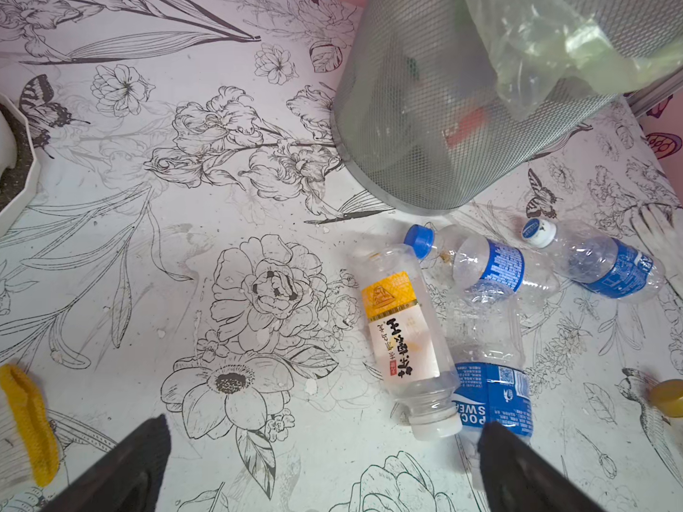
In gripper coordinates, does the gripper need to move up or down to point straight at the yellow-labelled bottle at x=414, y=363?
down
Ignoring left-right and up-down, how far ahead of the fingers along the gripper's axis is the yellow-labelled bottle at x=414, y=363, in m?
0.137 metres
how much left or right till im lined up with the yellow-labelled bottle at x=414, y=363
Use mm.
74 millimetres to the right
